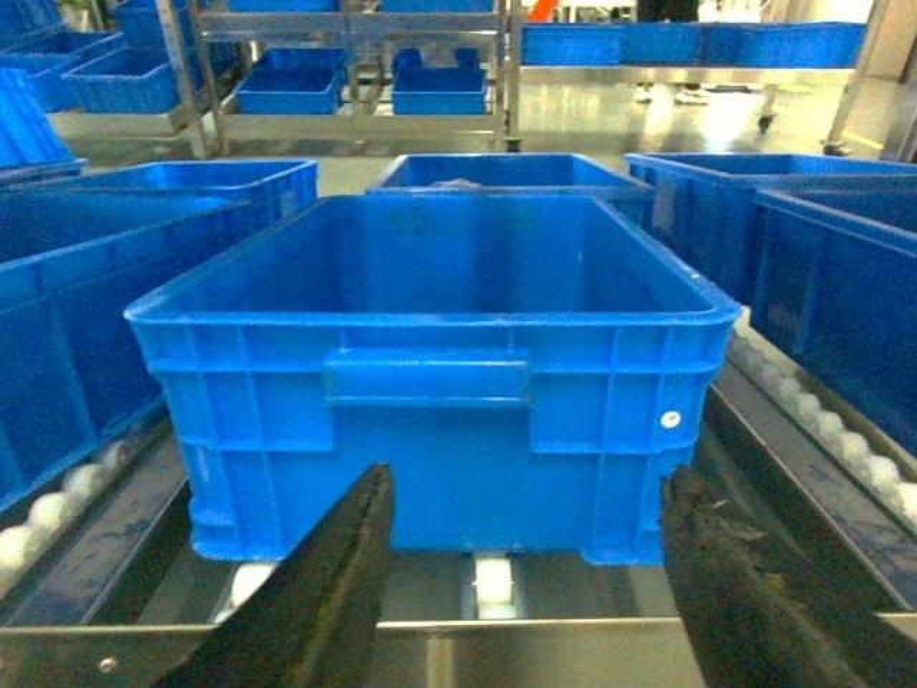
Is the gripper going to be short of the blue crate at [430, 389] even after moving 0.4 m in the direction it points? no
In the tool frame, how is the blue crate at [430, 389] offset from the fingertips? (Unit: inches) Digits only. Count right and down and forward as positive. [-1.2, 3.3, 6.2]
